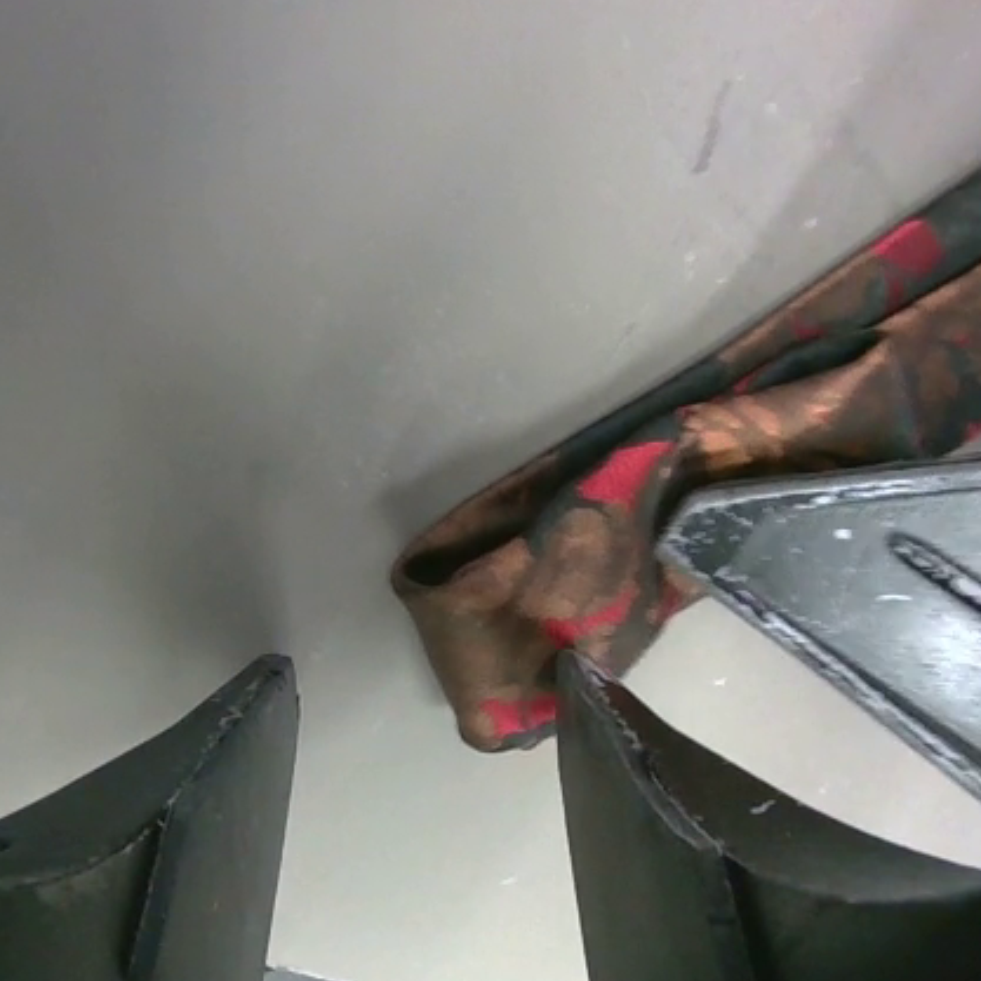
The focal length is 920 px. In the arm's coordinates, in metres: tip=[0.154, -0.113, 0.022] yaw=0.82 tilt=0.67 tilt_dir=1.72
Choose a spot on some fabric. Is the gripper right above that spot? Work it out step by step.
Fabric: at (946, 325)
Spot straight below the gripper: (393, 646)
Error right in the image ≈ 0.109 m
Error up in the image ≈ 0.049 m
Image right, in the arm's axes = (cos(yaw), sin(yaw)) = (cos(0.82), sin(0.82)) = (0.682, 0.731)
Image up, in the arm's axes = (-sin(yaw), cos(yaw)) = (-0.731, 0.682)
Move = error right × image right + error up × image up = 0.109 × (0.682, 0.731) + 0.049 × (-0.731, 0.682) = (0.039, 0.113) m
Target = tip + move = (0.154, -0.113) + (0.039, 0.113) = (0.193, 0.000) m
Length of the move = √(0.039² + 0.113²) = 0.120 m
Lined up (within 0.02 m)? 0.120 ≥ 0.02, so no
